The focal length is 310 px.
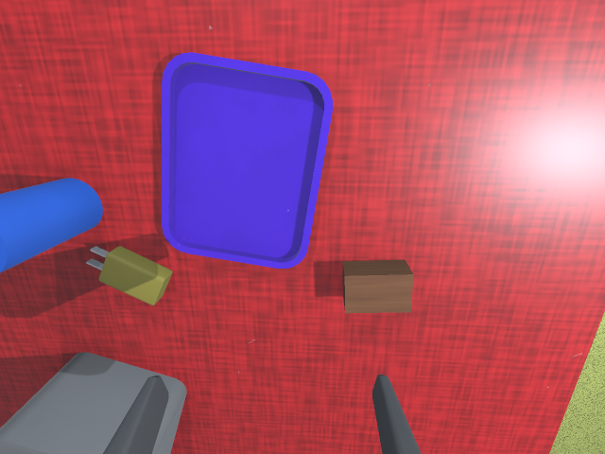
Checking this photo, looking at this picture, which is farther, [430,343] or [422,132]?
[430,343]

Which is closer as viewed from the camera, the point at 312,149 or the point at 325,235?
the point at 312,149

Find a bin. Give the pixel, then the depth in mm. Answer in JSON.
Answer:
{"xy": [87, 409], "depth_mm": 252}

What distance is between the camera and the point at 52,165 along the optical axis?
237 millimetres

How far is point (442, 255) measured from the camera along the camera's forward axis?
0.244 meters

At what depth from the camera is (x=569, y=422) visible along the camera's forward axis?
1.388 metres

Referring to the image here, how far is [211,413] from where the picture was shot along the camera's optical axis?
1.034 ft

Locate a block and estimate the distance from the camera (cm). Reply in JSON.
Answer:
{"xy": [377, 287], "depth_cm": 22.8}

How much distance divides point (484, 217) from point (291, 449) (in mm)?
298

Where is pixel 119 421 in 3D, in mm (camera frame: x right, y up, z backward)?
(-148, -157, -251)

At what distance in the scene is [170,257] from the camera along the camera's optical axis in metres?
0.258

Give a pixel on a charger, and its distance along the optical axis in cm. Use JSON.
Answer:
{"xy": [132, 273], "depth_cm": 24.4}

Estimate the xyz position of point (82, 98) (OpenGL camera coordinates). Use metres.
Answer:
(-0.155, 0.091, -0.219)

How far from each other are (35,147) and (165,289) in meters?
0.145

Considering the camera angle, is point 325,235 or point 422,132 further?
point 325,235

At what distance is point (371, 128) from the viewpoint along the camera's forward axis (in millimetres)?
215

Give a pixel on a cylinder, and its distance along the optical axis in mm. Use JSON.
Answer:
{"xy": [44, 218], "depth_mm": 195}

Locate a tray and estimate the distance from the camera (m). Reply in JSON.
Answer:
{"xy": [241, 158], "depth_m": 0.224}

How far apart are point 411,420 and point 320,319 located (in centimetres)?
14.5

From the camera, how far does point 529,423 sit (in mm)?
296

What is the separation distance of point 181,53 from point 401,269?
21.5cm

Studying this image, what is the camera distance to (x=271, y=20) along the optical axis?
0.197 m
